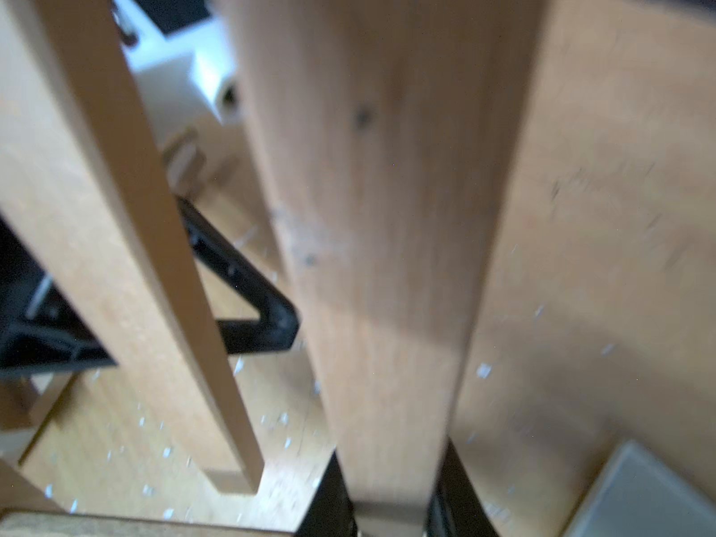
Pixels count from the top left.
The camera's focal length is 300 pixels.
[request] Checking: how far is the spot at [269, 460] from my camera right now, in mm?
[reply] 213 mm
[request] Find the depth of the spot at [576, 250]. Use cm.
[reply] 21.5 cm
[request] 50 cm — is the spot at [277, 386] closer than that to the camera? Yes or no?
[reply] yes
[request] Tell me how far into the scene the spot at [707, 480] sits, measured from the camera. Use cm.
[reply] 15.5 cm
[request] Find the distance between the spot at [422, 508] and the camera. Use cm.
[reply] 7.3 cm
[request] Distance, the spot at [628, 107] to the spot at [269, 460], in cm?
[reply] 39.9 cm
